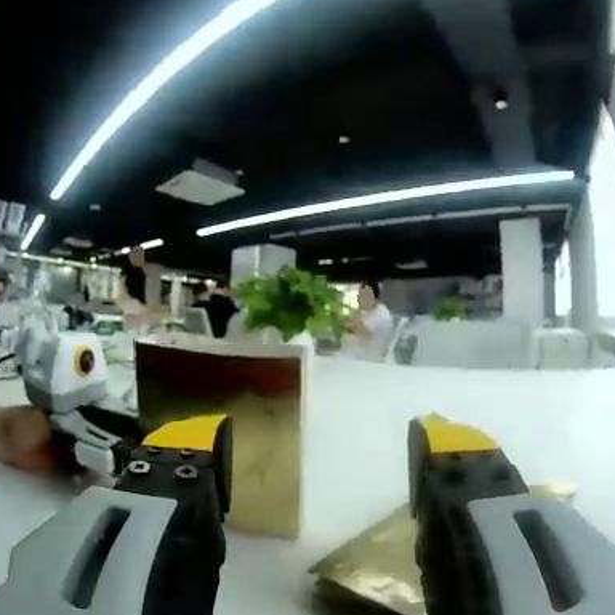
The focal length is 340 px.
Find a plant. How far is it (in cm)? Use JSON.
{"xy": [293, 300], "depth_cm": 96.3}
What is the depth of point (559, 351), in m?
2.220
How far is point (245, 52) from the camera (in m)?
2.264
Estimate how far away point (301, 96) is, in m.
2.818
